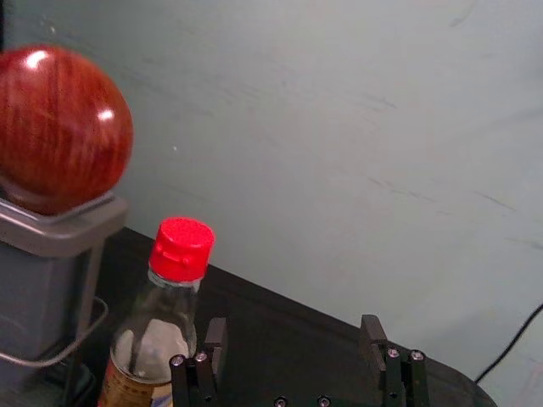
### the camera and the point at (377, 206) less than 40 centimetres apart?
No

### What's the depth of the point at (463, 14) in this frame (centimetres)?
56.0 centimetres

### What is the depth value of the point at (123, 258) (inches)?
15.8 inches

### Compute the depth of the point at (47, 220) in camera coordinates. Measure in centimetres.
14.9 centimetres

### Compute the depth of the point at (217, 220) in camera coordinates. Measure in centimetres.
76.0 centimetres

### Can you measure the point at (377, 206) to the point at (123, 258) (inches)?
19.3 inches

